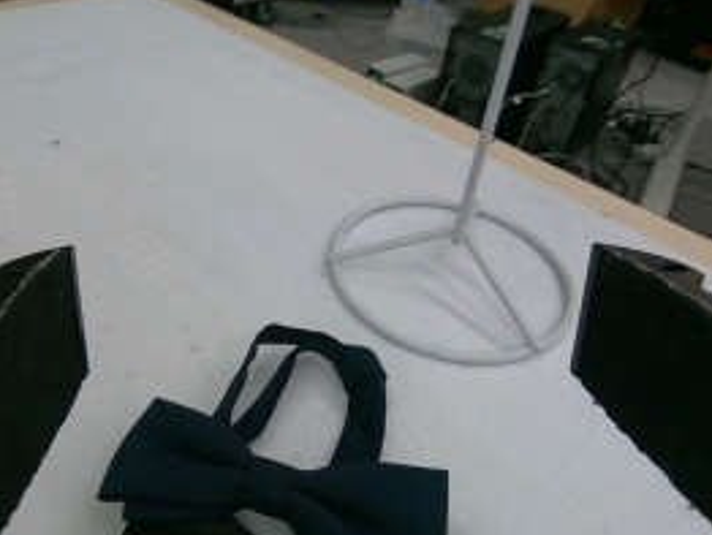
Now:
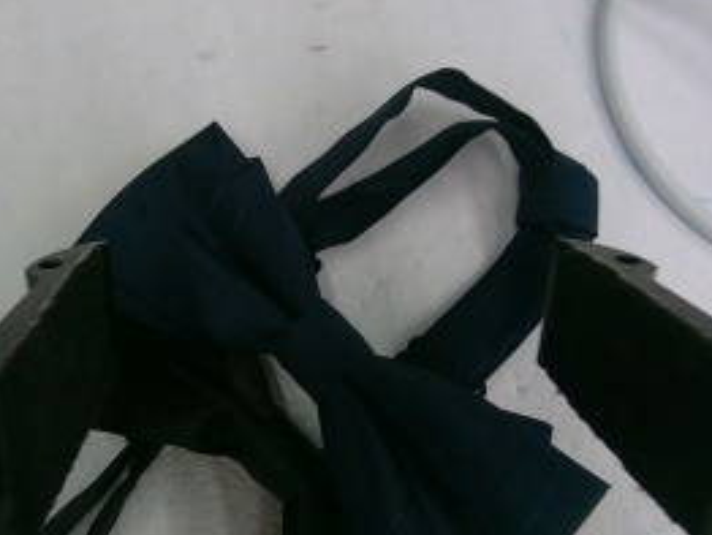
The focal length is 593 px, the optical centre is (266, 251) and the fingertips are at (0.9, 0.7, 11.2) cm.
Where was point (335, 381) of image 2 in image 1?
[285, 493]
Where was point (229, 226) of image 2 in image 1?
[190, 440]
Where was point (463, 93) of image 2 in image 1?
[283, 336]
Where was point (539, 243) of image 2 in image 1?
[362, 394]
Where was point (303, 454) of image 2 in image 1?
out of view
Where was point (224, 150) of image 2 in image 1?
[168, 408]
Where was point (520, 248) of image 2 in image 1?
[354, 400]
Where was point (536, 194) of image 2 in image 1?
[346, 368]
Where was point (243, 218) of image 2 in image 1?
[194, 434]
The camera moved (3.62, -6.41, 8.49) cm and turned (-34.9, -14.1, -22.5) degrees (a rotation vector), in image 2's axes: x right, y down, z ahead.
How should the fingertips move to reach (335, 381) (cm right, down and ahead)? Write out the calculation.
Match in image 1: (285, 493)
Lens distortion: small
Without the rotation = (285, 493) rotated by (34.9, 14.1, 22.5) degrees = (409, 145)
Shift in y = 145 - 381 = -236 px
Pixels from centre = 145 - 251 = -106 px
Depth = (focal length * move down - pixels from centre * move ahead) / shift = (593 * (-6.41) - (-106) * 8.49) / (-236) = (-3801.13 - (-899.94)) / (-236) = -2901.19 / (-236) = 12.3 cm
Right of the camera = (x - centre x) * depth / focal length = (335 - 266) * 12.3 / 593 = 1.4 cm
Down from the camera = (y - centre y) * depth / focal length = (381 - 251) * 12.3 / 593 = 2.7 cm
From the fingertips = (right, down, depth) - fingertips = (1.4, 2.7, 12.3) - (0.9, 0.7, 11.2) = (0.5, 2.0, 1.1) cm
Between the fingers? no
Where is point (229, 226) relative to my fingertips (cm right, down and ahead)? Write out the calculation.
Match in image 1: (190, 440)
Lens distortion: small
Without the rotation = (190, 440) rotated by (34.9, 14.1, 22.5) degrees = (344, 60)
Shift in y = 60 - 226 = -166 px
Pixels from centre = 60 - 251 = -191 px
Depth = (focal length * move down - pixels from centre * move ahead) / shift = (593 * (-6.41) - (-191) * 8.49) / (-166) = (-3801.13 - (-1621.59)) / (-166) = -2179.54 / (-166) = 13.1 cm
Right of the camera = (x - centre x) * depth / focal length = (229 - 266) * 13.1 / 593 = -0.8 cm
Down from the camera = (y - centre y) * depth / focal length = (226 - 251) * 13.1 / 593 = -0.6 cm
From the fingertips = (right, down, depth) - fingertips = (-0.8, -0.6, 13.1) - (0.9, 0.7, 11.2) = (-1.7, -1.3, 1.9) cm
Between the fingers? no
